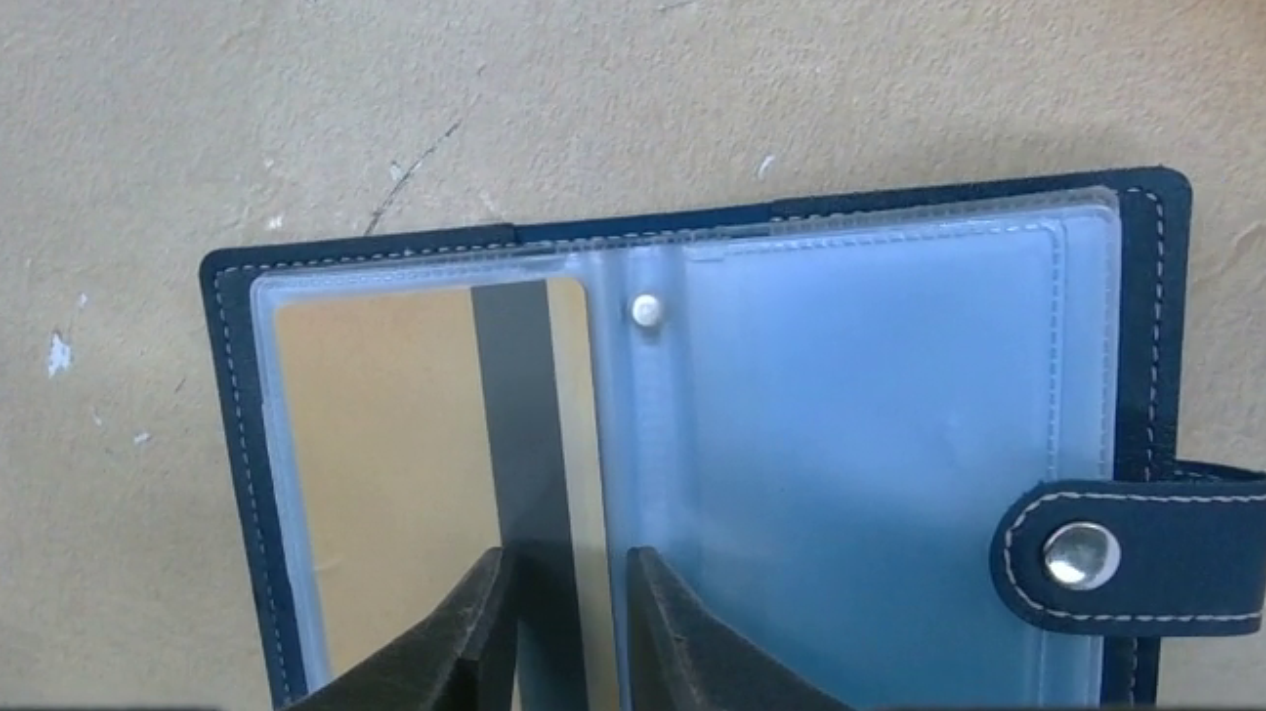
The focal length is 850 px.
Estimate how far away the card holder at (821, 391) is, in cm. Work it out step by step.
Physical span ≈ 16.2 cm
Edges: (242, 524), (1171, 441)
Span in the image = √((1171 - 242)² + (524 - 441)²) = 933 px
Distance = focal length · physical span / span in the image = 850 · 16.2 / 933 = 14.8 cm
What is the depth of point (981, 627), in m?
0.14
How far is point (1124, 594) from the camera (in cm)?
12.7
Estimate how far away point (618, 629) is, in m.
0.15
